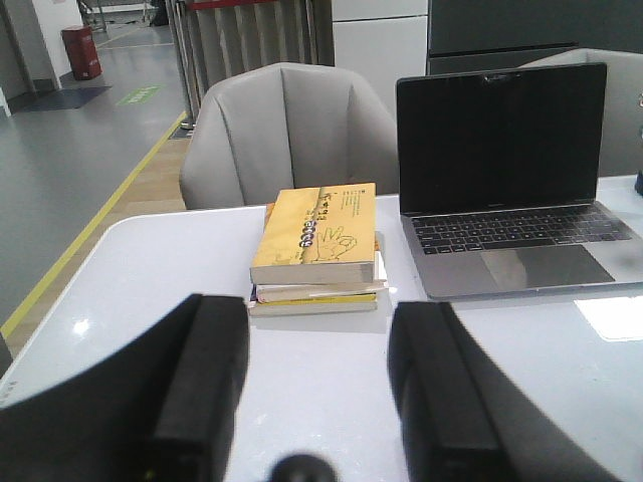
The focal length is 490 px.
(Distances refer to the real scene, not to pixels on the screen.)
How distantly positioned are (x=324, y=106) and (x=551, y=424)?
103.6cm

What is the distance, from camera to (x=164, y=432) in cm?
7.4

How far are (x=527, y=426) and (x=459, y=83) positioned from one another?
0.689m

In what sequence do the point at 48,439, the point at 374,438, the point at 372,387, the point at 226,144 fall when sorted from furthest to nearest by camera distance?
the point at 226,144 → the point at 372,387 → the point at 374,438 → the point at 48,439

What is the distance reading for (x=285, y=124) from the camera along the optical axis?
1.103m

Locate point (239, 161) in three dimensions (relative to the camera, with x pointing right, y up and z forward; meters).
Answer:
(-0.180, 0.124, 1.070)

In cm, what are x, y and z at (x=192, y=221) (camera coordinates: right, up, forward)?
(-21.6, -0.5, 81.9)

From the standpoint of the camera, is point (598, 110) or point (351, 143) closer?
point (598, 110)

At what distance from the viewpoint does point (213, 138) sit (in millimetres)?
1027

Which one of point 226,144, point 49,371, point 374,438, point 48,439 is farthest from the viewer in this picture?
point 226,144

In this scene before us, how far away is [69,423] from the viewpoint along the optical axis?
66 mm

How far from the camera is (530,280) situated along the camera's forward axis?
1.955ft

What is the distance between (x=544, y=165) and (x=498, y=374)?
0.732 metres

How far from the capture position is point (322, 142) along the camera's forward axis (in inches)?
43.01

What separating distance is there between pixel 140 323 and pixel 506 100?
1.903 ft

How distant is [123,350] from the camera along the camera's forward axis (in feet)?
0.280

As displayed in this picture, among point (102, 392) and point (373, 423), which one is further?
point (373, 423)

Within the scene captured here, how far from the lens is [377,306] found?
1.933ft

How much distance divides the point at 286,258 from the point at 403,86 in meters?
0.309

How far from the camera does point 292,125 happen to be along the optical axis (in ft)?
3.612

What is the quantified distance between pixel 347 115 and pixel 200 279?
1.794 feet

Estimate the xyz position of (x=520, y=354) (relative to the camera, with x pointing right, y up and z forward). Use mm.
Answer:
(202, -139, 504)

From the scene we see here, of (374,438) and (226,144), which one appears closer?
(374,438)
